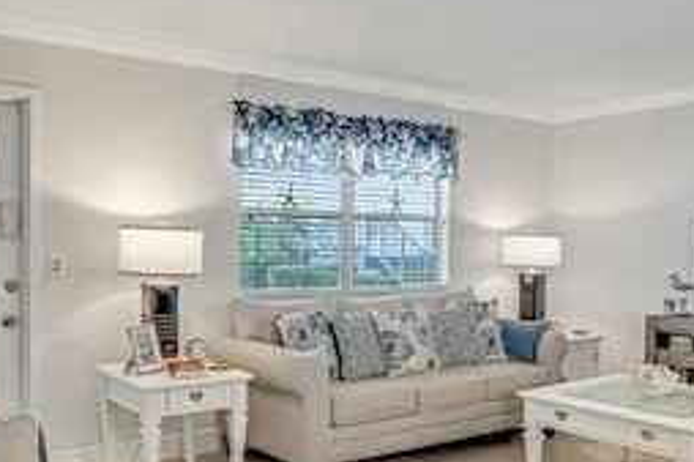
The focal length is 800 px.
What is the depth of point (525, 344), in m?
5.102
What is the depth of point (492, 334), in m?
5.066
